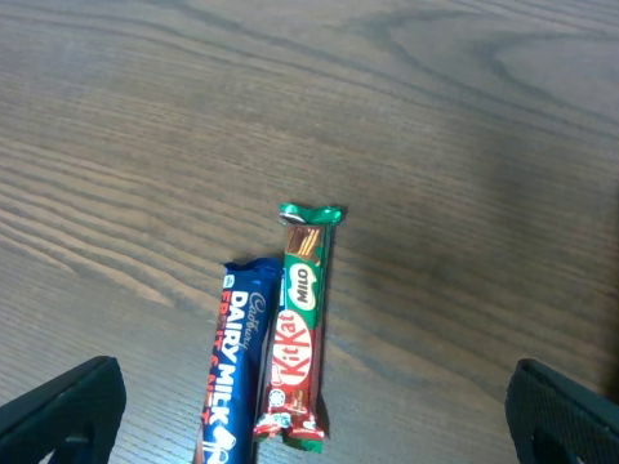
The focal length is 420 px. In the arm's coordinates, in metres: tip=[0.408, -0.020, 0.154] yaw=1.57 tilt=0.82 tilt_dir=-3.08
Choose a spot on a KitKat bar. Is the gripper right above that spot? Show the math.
KitKat bar: pixel (292, 391)
Spot straight below the gripper: (325, 386)
Error right in the picture ~ -0.018 m
Error up in the picture ~ -0.003 m
Picture right, in the arm's axes = (cos(yaw), sin(yaw)) = (cos(1.57), sin(1.57)) = (0.001, 1.000)
Picture up, in the arm's axes = (-sin(yaw), cos(yaw)) = (-1.000, 0.001)
Move = error right * picture right + error up * picture up = -0.018 * (0.001, 1.000) + (-0.003) * (-1.000, 0.001) = (0.003, -0.018) m
Target = tip + move = (0.408, -0.020) + (0.003, -0.018) = (0.411, -0.038) m
Length of the move = sqrt(0.003**2 + (-0.018)**2) = 0.018 m
Lined up (within 0.02 m)? 0.018 < 0.02, so yes
